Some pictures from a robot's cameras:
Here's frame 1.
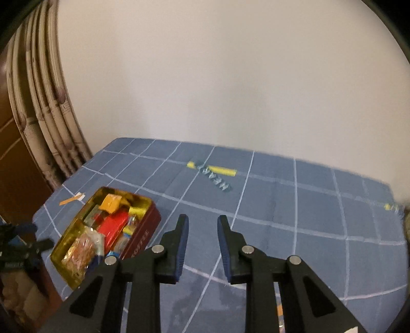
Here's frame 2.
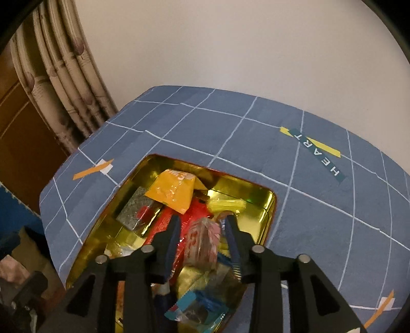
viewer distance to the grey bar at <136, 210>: 184 millimeters
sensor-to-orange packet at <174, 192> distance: 177 millimeters
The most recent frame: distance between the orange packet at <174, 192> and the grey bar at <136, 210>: 58 millimeters
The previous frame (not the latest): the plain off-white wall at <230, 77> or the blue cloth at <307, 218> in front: the blue cloth
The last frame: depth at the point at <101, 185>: 253 millimeters
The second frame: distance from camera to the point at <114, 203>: 177 millimeters
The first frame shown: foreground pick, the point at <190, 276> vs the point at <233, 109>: the point at <190, 276>
